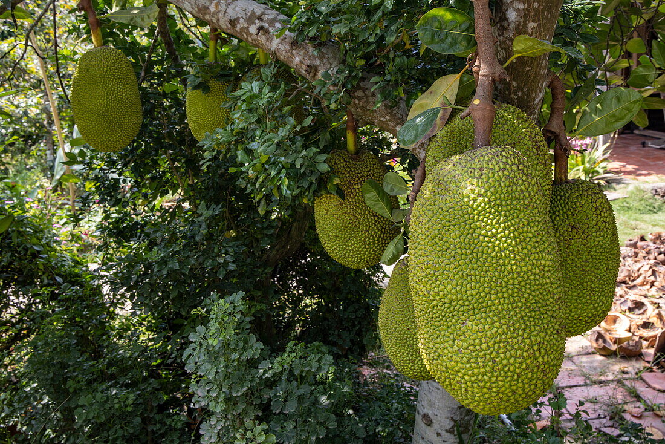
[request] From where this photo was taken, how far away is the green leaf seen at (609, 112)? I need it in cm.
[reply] ~122.0 centimetres.
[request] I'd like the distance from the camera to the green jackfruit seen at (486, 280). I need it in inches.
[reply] ~38.6 inches.
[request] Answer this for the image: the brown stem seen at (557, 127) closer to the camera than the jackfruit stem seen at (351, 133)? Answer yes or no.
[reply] Yes.
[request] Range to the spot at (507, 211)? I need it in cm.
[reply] ~100.3 centimetres.
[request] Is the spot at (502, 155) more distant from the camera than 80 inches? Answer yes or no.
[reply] No.
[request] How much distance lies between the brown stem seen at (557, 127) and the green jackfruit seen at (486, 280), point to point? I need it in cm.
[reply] ~39.5 centimetres.
